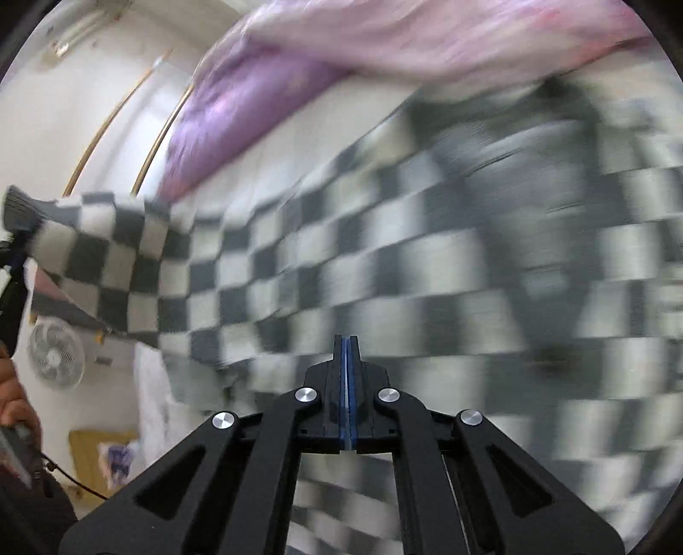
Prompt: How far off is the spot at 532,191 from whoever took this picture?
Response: 17.5 cm.

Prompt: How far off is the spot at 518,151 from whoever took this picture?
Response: 18.8 cm.

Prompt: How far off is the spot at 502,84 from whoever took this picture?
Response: 20.7 cm.

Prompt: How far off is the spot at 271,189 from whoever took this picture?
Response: 39.4 cm.

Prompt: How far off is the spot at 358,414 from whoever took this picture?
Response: 7.3 cm.

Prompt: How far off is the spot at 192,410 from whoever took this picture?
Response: 37.3 cm.

